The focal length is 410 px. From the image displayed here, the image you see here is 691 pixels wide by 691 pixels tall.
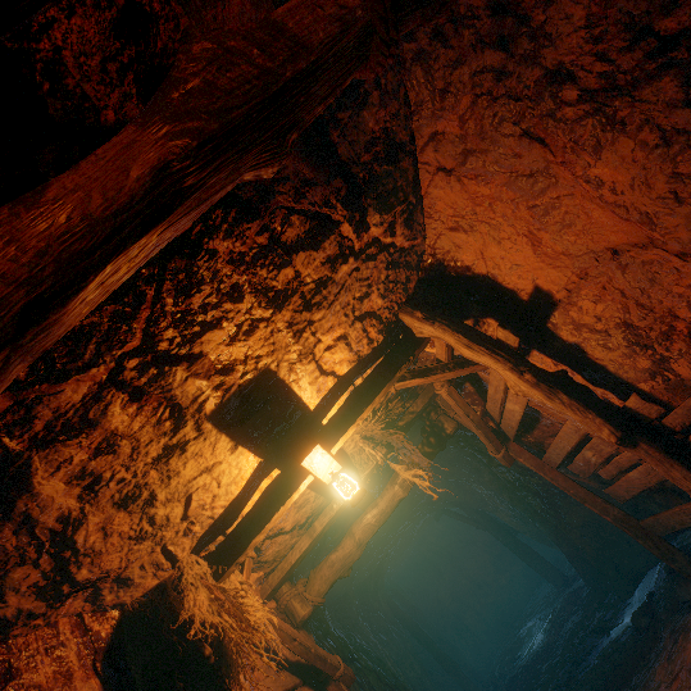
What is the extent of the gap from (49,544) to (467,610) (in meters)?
18.6

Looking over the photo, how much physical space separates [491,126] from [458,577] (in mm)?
18868

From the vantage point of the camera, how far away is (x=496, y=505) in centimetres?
1217

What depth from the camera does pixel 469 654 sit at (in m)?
16.5

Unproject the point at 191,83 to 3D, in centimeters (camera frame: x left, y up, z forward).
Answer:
(53, 90, 141)

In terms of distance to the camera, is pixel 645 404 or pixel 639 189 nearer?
pixel 639 189

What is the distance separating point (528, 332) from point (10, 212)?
4.45 meters

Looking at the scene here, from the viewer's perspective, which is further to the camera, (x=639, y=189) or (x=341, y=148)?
(x=341, y=148)

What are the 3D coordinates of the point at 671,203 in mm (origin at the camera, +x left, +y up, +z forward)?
(-1966, 859, 2533)

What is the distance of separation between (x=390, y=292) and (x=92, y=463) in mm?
3269

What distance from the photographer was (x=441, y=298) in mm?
4966

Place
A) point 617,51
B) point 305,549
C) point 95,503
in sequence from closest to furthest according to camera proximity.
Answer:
1. point 617,51
2. point 95,503
3. point 305,549

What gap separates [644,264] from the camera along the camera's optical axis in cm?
311

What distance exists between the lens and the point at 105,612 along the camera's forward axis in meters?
3.68

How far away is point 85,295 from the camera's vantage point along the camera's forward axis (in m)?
1.36

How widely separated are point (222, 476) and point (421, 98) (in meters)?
3.84

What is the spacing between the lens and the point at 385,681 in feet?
27.5

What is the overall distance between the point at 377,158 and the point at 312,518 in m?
5.27

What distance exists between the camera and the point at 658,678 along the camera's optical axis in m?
4.99

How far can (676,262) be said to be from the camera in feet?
9.32

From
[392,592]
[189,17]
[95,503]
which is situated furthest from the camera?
[392,592]

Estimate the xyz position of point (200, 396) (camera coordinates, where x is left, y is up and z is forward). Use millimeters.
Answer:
(1111, -394, 3113)
